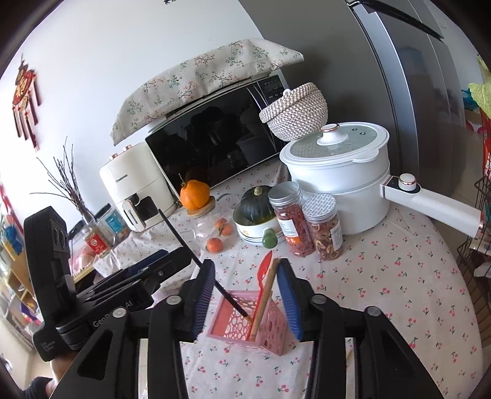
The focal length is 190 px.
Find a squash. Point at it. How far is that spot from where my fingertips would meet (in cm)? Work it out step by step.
Where the fingertips would meet: at (248, 268), depth ≈ 12.9 cm
Squash: at (195, 193), depth ≈ 43.6 cm
Forward = object depth − fingertip depth = 43.6 − 12.9 = 30.7 cm
Right of the fingertips ≈ -12.4 cm
Down from the fingertips ≈ -9.1 cm
Total distance = √(forward² + right² + down²) = √(30.7² + (-12.4)² + (-9.1)²) = 34.3 cm
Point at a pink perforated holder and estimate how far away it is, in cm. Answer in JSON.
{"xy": [229, 327], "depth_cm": 23.4}
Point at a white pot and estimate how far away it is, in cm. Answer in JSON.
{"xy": [343, 160], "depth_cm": 24.9}
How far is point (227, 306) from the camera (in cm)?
24.8
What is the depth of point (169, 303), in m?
0.073
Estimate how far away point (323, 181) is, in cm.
29.2
